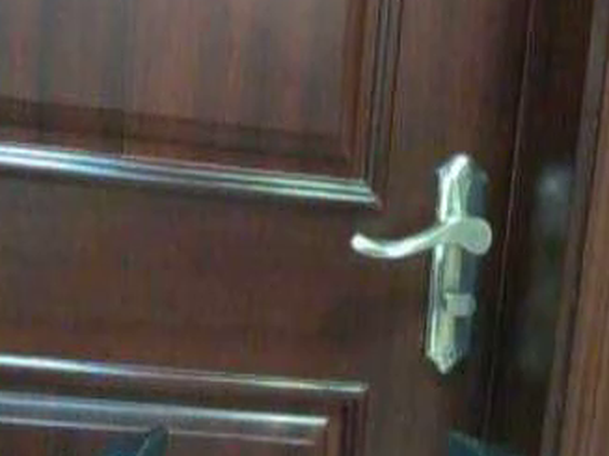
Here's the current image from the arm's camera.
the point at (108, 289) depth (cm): 44.7
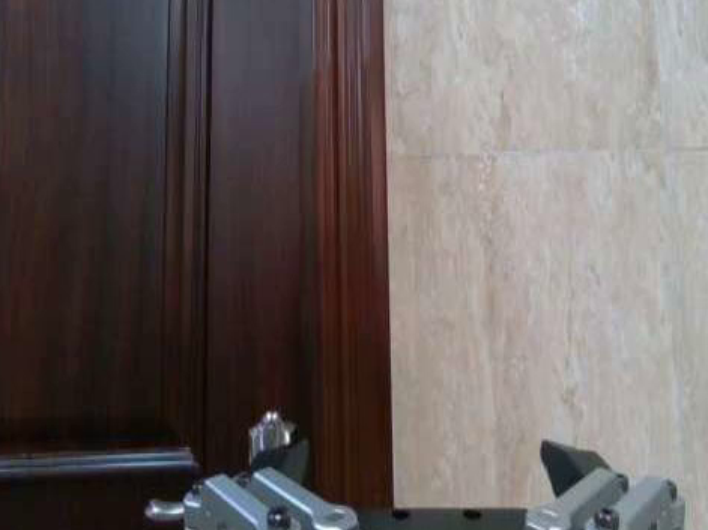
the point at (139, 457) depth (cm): 42.5
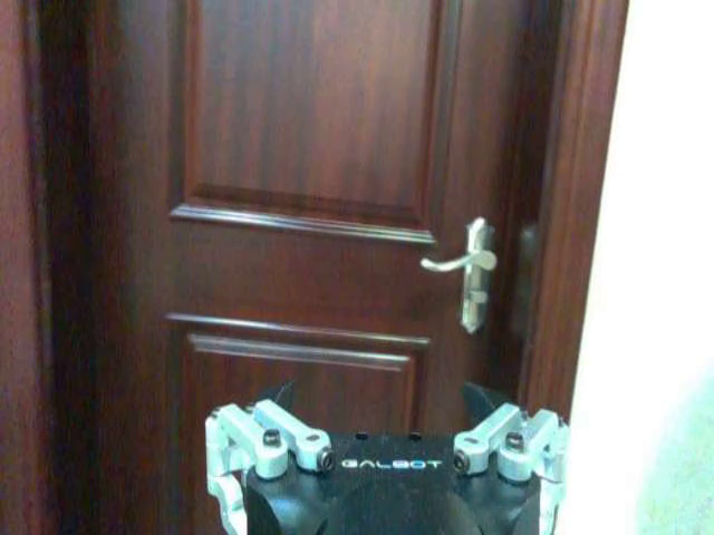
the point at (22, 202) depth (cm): 43.0
